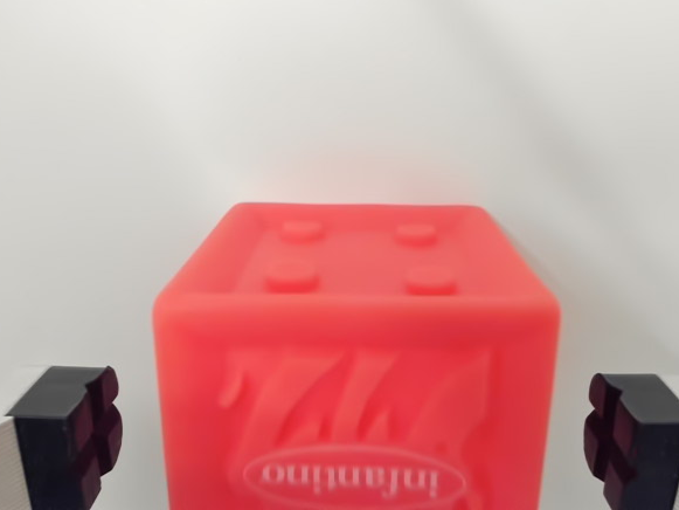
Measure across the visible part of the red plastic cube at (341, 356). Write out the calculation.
True span ≈ 5.3 cm
Opposite edges: (158, 356), (554, 356)
Apparent span = 554 - 158 = 396 px
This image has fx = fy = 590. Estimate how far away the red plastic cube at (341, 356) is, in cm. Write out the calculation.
Distance = focal length * true span / apparent span = 590 * 5.3 / 396 = 7.9 cm
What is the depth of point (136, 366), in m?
0.13
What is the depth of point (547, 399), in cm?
8.3
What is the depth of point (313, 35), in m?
0.11
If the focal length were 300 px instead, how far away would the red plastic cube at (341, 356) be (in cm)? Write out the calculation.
Distance = focal length * true span / apparent span = 300 * 5.3 / 396 = 4.0 cm
